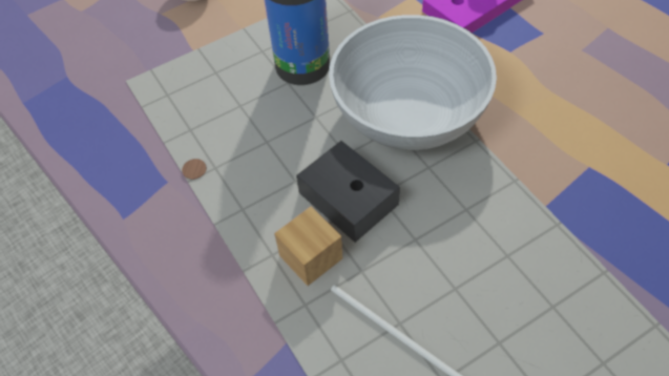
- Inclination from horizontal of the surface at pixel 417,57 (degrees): 49
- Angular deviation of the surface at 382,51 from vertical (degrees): 32
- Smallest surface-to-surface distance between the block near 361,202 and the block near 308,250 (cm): 1.4
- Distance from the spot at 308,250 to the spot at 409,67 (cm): 20.6
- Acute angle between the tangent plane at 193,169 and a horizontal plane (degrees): 0
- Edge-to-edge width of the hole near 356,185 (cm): 1.0
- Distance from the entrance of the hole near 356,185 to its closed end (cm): 1.4
